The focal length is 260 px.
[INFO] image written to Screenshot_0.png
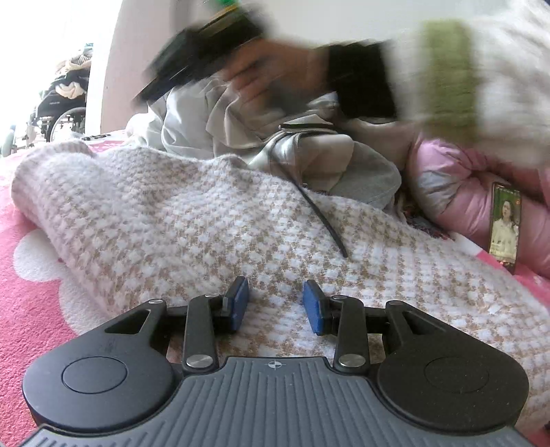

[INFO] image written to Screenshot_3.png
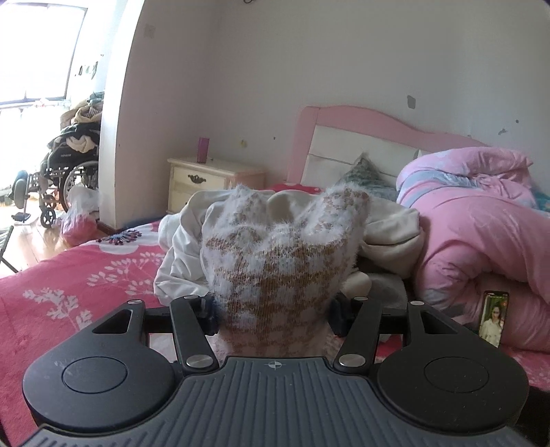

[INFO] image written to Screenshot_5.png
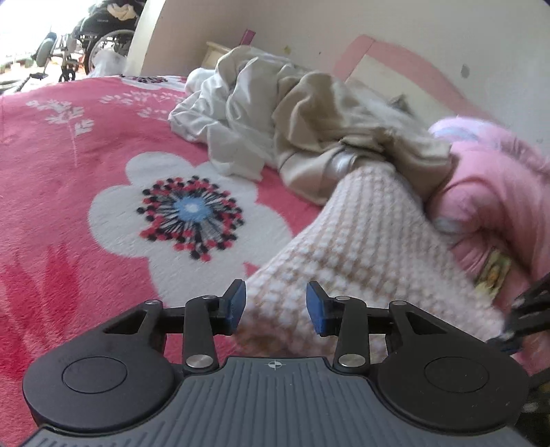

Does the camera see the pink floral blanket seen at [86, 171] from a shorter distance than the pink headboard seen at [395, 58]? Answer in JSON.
{"answer": true}
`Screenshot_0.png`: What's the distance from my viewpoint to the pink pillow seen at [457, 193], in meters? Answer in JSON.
{"answer_m": 0.370}
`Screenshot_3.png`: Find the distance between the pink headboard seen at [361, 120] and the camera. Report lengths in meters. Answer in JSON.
{"answer_m": 1.282}
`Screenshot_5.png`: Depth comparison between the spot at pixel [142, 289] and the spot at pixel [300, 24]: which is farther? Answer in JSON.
{"answer": "spot at pixel [300, 24]"}
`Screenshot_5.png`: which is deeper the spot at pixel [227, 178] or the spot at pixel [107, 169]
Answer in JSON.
{"answer": "spot at pixel [227, 178]"}
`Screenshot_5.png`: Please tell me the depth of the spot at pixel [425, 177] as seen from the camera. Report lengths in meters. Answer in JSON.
{"answer_m": 0.458}
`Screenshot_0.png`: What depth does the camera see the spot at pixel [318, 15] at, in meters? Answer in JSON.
{"answer_m": 1.107}
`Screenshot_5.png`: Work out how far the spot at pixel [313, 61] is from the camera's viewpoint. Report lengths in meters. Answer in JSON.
{"answer_m": 1.339}
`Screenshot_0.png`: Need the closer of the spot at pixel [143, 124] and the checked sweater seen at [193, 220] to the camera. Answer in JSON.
{"answer": "checked sweater seen at [193, 220]"}
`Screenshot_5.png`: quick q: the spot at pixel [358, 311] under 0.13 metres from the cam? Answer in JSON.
{"answer": true}
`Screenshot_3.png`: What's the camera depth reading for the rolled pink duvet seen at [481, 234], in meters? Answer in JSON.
{"answer_m": 0.393}
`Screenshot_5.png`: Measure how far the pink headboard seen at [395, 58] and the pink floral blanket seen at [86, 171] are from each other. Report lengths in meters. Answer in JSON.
{"answer_m": 1.469}
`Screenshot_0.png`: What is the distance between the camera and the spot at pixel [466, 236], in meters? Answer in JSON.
{"answer_m": 0.374}
